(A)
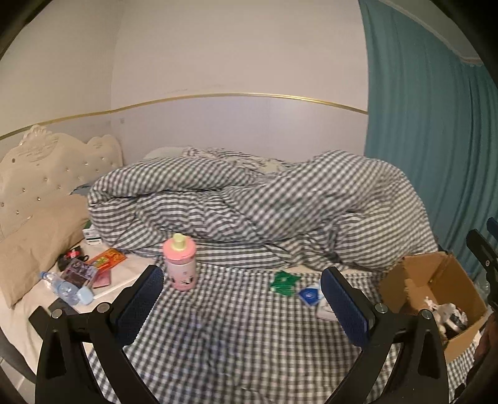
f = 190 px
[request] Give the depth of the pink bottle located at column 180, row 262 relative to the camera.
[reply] 42.3 centimetres
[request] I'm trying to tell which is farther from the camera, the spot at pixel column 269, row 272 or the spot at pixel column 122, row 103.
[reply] the spot at pixel column 122, row 103
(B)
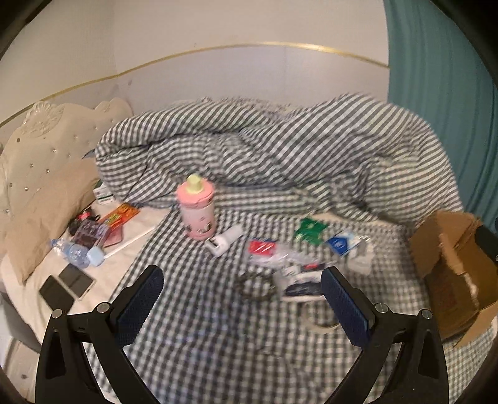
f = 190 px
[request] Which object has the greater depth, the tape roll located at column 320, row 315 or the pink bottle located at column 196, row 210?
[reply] the pink bottle
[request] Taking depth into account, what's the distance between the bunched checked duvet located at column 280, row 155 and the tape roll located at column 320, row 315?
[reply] 34.7 centimetres
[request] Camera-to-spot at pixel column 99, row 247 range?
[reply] 41.4 centimetres
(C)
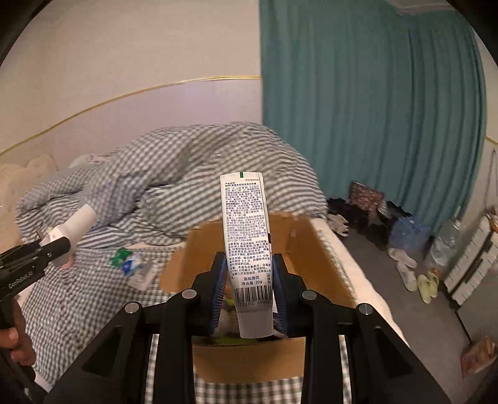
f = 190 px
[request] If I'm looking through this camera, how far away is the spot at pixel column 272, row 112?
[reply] 127.2 centimetres
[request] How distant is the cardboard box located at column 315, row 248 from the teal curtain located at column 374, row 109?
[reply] 169.3 centimetres
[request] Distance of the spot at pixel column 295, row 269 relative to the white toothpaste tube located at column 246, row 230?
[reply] 37.6 centimetres
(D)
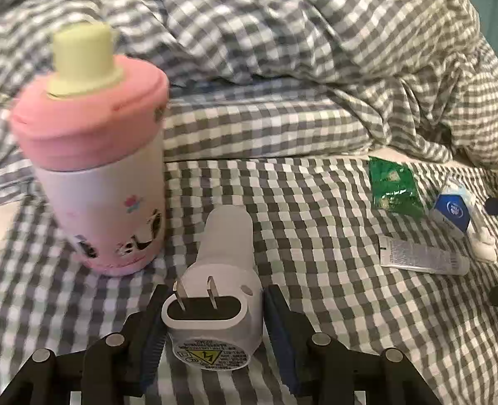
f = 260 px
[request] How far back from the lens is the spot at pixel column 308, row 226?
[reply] 21.1 centimetres
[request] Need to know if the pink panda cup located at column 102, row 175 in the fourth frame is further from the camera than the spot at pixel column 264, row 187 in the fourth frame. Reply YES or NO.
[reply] NO
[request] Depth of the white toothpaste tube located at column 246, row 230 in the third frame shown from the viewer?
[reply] 12.3 centimetres
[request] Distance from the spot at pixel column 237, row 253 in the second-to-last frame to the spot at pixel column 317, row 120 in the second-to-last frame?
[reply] 152.6 centimetres
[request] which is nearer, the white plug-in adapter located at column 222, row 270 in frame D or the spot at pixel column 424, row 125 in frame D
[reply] the white plug-in adapter located at column 222, row 270 in frame D
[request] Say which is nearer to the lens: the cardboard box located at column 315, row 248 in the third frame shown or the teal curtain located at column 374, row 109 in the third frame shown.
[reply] the cardboard box
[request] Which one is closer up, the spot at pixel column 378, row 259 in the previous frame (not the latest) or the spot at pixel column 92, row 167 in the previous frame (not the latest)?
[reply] the spot at pixel column 92, row 167 in the previous frame (not the latest)
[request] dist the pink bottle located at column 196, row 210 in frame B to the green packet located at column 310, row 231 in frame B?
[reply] 27.3 centimetres
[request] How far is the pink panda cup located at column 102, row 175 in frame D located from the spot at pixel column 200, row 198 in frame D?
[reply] 12.6 centimetres
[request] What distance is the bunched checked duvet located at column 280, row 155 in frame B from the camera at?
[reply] 41.7 centimetres
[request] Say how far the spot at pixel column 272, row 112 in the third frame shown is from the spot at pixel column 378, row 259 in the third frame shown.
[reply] 136.1 centimetres
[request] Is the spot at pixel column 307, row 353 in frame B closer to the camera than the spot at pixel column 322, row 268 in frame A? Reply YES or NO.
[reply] YES
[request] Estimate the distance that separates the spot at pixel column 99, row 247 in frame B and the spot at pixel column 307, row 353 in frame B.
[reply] 54.7 centimetres
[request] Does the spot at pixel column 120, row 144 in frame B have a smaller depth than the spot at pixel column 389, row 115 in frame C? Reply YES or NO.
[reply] YES
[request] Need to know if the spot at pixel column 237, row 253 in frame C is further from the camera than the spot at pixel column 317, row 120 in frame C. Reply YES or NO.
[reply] NO
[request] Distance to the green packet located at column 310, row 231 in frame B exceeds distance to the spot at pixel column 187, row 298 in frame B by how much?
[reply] 11.3 centimetres
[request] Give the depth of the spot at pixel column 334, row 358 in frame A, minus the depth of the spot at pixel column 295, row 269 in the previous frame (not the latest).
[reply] -16.6 centimetres
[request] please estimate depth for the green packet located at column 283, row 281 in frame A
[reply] 49.5 centimetres
